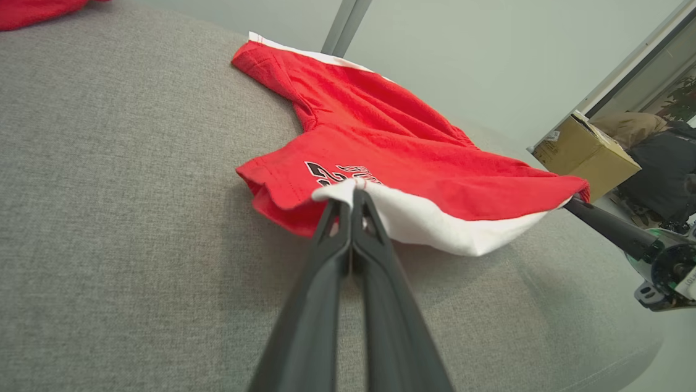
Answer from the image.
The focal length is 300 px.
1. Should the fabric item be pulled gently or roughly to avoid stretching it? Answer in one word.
Gently
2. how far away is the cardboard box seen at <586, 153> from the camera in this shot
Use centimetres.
109.5 cm
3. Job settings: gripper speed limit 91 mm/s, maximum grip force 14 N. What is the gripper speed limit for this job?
The gripper speed limit is 91 mm/s.
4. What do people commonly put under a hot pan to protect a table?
A trivet
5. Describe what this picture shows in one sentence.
A dark gripper pinches the white edge of a red and white garment lying on a grey fabric surface, with a cardboard box in the background.
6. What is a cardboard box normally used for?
It is normally used for storing or shipping things.
